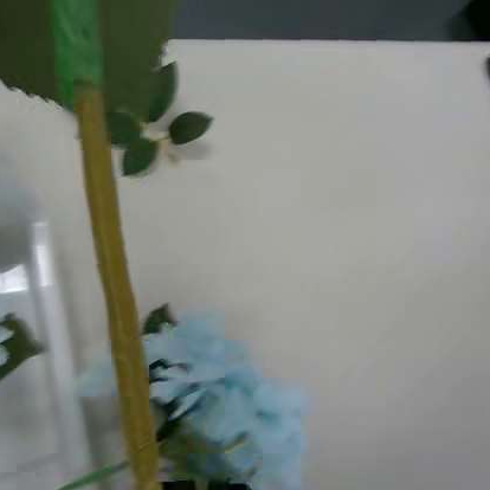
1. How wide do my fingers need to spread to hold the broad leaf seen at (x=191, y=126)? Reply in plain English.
Maybe 25 mm.
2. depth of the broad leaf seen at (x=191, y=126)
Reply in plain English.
The broad leaf seen at (x=191, y=126) sits about 430 mm away.
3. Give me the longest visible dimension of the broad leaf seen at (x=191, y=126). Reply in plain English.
Best guess, 40 mm.
